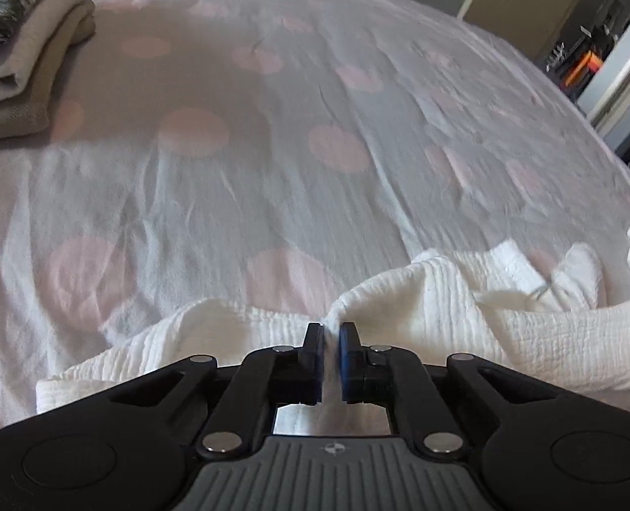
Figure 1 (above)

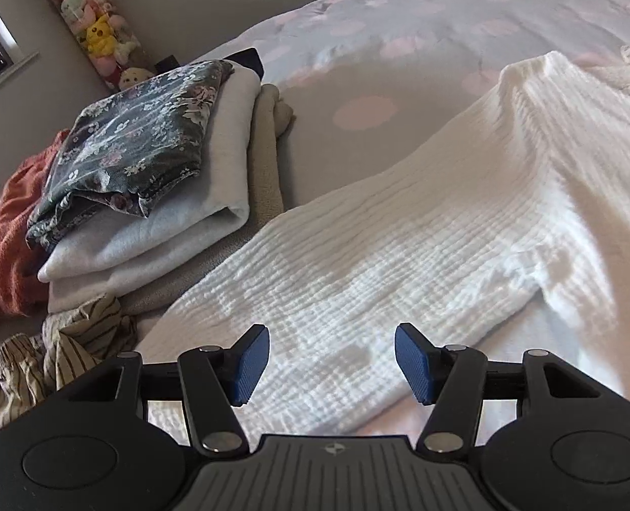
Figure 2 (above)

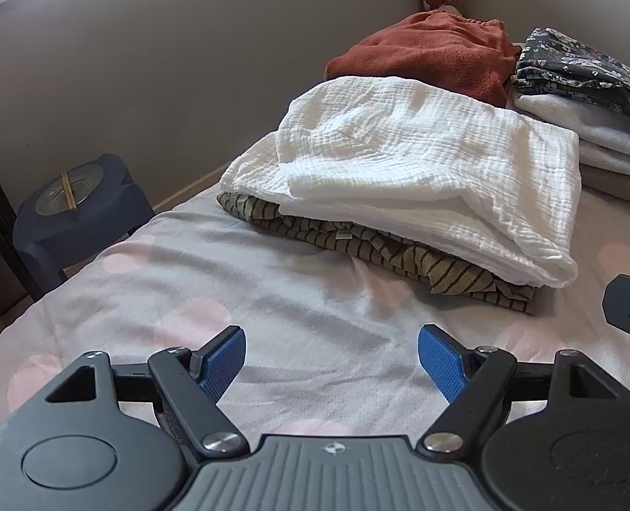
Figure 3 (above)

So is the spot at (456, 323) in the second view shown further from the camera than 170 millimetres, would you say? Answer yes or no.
Yes.
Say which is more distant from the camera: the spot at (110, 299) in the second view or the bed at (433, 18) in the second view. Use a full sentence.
Between the spot at (110, 299) in the second view and the bed at (433, 18) in the second view, the object deeper in the scene is the bed at (433, 18) in the second view.
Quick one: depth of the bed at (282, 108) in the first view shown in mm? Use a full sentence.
Relative to the camera, the bed at (282, 108) in the first view shown sits at a depth of 391 millimetres.
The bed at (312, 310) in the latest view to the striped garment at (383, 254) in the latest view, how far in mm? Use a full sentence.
The distance of the bed at (312, 310) in the latest view from the striped garment at (383, 254) in the latest view is about 77 millimetres.
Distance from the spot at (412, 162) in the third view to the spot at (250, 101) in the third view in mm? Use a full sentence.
A straight line from the spot at (250, 101) in the third view to the spot at (412, 162) in the third view would be 1138 millimetres long.
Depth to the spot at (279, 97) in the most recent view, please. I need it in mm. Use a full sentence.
From the lens, the spot at (279, 97) in the most recent view is about 1383 millimetres away.
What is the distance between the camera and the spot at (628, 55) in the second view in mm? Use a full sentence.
From the lens, the spot at (628, 55) in the second view is about 290 millimetres away.
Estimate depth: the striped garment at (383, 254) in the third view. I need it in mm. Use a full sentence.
Looking through the camera, the striped garment at (383, 254) in the third view is about 320 millimetres away.
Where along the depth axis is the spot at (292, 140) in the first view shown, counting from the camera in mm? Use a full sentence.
Along the camera's viewing axis, the spot at (292, 140) in the first view shown is 365 millimetres out.
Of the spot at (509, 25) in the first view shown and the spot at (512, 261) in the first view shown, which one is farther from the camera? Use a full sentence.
Comparing the spot at (509, 25) in the first view shown and the spot at (512, 261) in the first view shown, the more distant object is the spot at (509, 25) in the first view shown.
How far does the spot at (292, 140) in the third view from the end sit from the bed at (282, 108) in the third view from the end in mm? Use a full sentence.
The spot at (292, 140) in the third view from the end lies at a distance from the bed at (282, 108) in the third view from the end of about 55 millimetres.
